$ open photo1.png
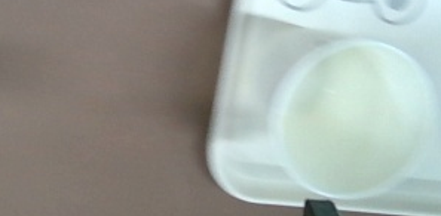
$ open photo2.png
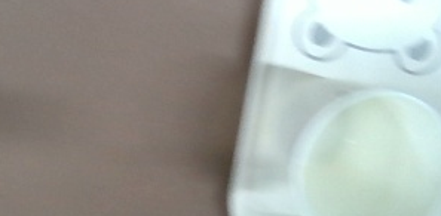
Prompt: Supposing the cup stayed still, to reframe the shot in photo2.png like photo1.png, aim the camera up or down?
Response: down

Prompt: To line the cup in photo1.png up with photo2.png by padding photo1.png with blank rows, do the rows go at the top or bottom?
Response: top

